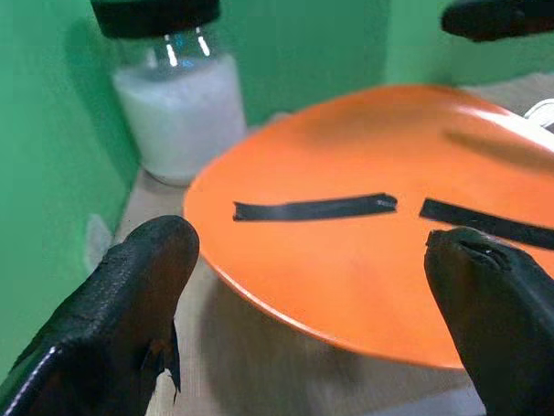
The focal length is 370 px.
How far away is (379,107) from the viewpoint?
0.27m

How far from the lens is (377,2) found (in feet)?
1.23

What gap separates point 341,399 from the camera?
0.20m

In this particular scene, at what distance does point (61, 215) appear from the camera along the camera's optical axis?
0.25 m

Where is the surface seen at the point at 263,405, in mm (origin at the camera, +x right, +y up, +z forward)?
(-7, -104, 197)

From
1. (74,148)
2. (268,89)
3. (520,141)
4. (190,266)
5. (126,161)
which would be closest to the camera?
(190,266)

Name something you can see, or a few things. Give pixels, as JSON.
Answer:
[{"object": "plate", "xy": [368, 253]}]

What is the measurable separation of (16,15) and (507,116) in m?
0.33

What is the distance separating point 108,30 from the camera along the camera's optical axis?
0.27 m

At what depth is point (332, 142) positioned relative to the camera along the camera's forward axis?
0.859ft

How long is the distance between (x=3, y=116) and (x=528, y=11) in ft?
0.96

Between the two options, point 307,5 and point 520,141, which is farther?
point 307,5

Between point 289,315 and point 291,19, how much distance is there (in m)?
0.32

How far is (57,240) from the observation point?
24.5 cm

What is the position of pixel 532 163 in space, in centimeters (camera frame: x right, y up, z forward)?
(15.7, 2.8, 22.7)

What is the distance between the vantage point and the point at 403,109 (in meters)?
0.27

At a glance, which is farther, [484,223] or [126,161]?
[126,161]

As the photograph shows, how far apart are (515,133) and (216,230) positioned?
20.0cm
